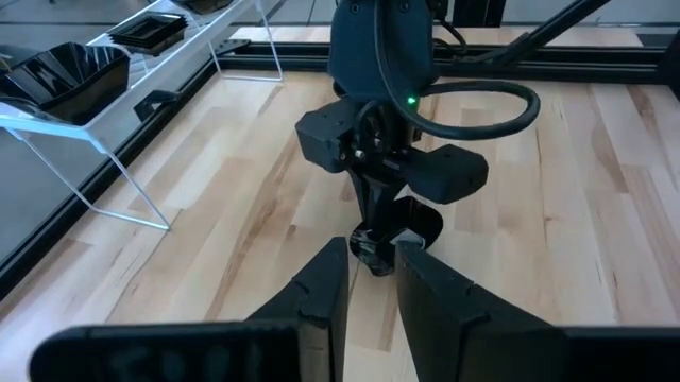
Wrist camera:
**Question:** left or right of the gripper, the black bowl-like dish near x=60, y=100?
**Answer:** left

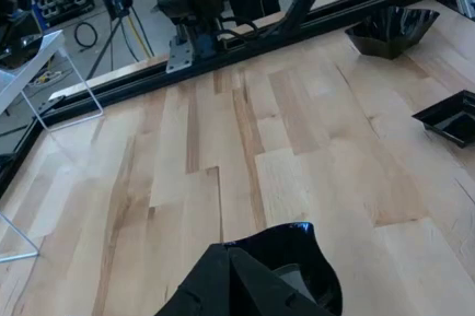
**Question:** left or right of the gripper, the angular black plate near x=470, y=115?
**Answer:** right

